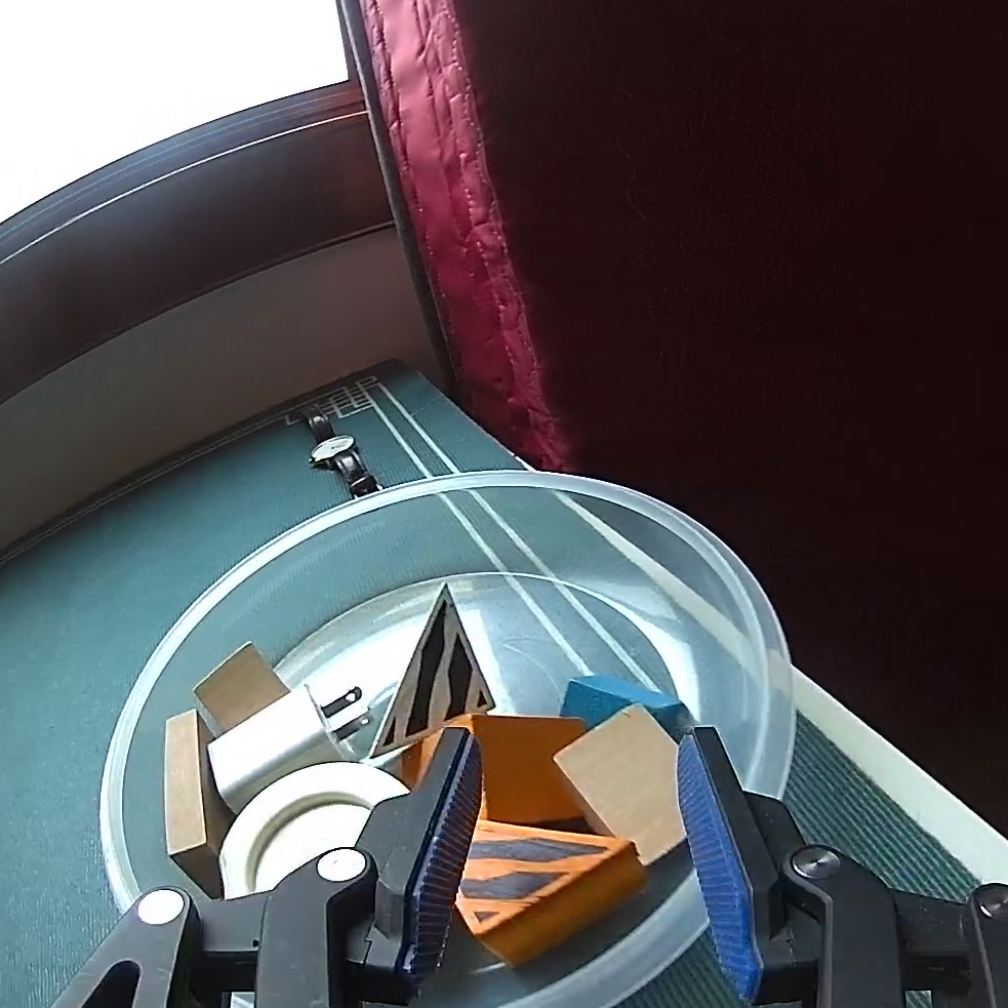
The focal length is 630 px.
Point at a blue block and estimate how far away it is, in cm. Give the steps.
Position in the image: (607, 700)
Edges: (564, 697), (689, 714)
Size in pixels = √((689 − 564)² + (714 − 697)²) = 126 px
True size ≈ 4.1 cm
Depth = focal length × true size / size in pixels = 630 × 4.1 / 126 = 20.5 cm
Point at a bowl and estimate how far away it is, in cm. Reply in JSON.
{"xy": [746, 618], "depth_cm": 18.8}
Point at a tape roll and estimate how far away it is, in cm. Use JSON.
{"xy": [294, 823], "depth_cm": 16.2}
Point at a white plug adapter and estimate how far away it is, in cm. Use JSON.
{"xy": [274, 747], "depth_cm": 17.9}
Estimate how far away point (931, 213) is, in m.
0.37
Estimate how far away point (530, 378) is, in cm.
34.1
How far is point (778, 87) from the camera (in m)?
0.28
